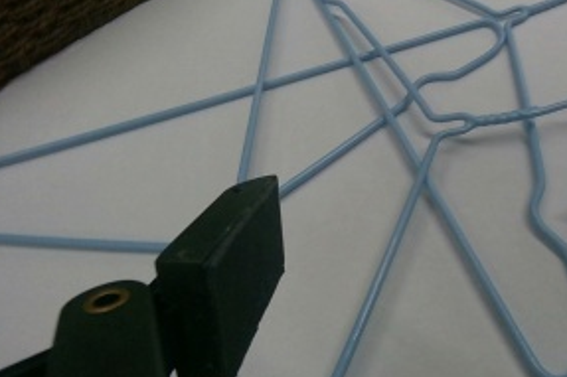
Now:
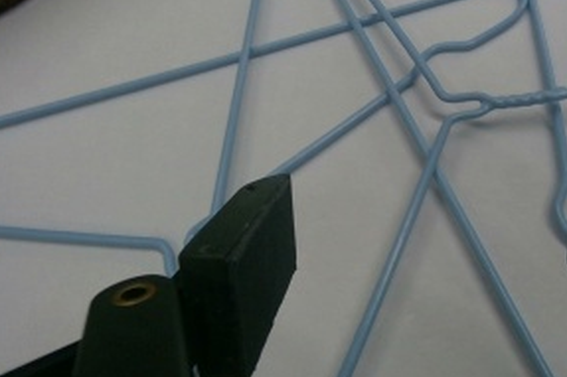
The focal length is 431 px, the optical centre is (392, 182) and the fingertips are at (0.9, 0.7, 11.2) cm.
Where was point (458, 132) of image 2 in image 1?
[446, 148]
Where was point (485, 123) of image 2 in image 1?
[469, 140]
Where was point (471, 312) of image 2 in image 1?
[459, 299]
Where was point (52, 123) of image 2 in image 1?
[86, 150]
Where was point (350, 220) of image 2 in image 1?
[351, 224]
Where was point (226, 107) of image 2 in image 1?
[242, 132]
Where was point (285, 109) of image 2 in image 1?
[294, 133]
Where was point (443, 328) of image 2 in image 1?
[435, 314]
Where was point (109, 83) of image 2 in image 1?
[138, 115]
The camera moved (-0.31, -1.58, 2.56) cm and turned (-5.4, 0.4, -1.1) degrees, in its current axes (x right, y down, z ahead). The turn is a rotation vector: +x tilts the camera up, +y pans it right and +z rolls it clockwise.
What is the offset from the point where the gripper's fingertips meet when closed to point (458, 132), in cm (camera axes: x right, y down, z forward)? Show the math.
In image 1: (446, 148)
Lens distortion: small
Without the rotation = (446, 148) rotated by (5.4, -0.4, 1.1) degrees = (445, 108)
Parallax in y = 108 − 132 = -24 px
Pixels from centre = 108 − 182 = -74 px
Depth = (focal length × move down − pixels from centre × move ahead) / parallax = (431 × (-1.58) − (-74) × 2.56) / (-24) = (-680.98 − (-189.44)) / (-24) = -491.54 / (-24) = 20.5 cm
Right of the camera = (x − centre x) × depth / focal length = (458 − 392) × 20.5 / 431 = 3.1 cm
Down from the camera = (y − centre y) × depth / focal length = (132 − 182) × 20.5 / 431 = -2.4 cm
From the fingertips = (right, down, depth) − fingertips = (3.1, -2.4, 20.5) − (0.9, 0.7, 11.2) = (2.2, -3.1, 9.3) cm
Between the fingers? no
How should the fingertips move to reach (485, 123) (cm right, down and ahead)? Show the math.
In image 1: (469, 140)
Lens distortion: small
Without the rotation = (469, 140) rotated by (5.4, -0.4, 1.1) degrees = (468, 100)
Parallax in y = 100 − 123 = -23 px
Pixels from centre = 100 − 182 = -82 px
Depth = (focal length × move down − pixels from centre × move ahead) / parallax = (431 × (-1.58) − (-82) × 2.56) / (-23) = (-680.98 − (-209.92)) / (-23) = -471.06 / (-23) = 20.5 cm
Right of the camera = (x − centre x) × depth / focal length = (485 − 392) × 20.5 / 431 = 4.4 cm
Down from the camera = (y − centre y) × depth / focal length = (123 − 182) × 20.5 / 431 = -2.8 cm
From the fingertips = (right, down, depth) − fingertips = (4.4, -2.8, 20.5) − (0.9, 0.7, 11.2) = (3.5, -3.5, 9.3) cm
Between the fingers? no
